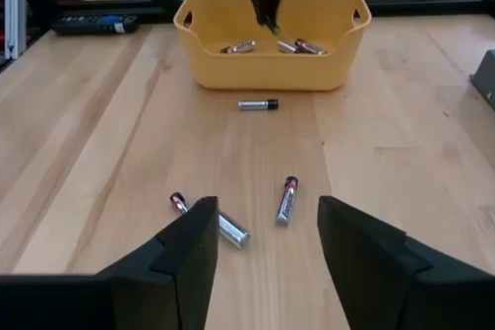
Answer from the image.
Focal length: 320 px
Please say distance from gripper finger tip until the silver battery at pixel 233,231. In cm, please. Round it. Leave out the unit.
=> 13
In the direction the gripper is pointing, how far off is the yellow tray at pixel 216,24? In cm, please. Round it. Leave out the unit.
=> 36
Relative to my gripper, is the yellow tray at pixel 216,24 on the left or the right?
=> left
